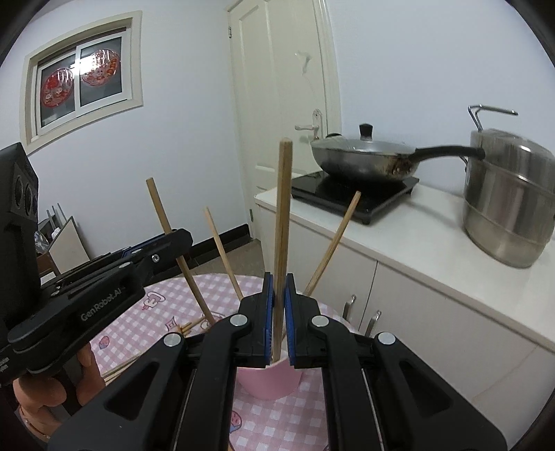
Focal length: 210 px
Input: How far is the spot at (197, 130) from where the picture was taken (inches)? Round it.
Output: 54 inches.
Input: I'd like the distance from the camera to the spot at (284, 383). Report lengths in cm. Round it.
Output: 18 centimeters.
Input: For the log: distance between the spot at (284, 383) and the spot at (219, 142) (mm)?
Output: 1604 millimeters.
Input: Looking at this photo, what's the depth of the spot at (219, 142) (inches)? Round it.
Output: 59 inches.
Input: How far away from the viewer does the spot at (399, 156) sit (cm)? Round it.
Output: 39 centimeters.
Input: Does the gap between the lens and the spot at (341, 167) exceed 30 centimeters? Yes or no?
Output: Yes.
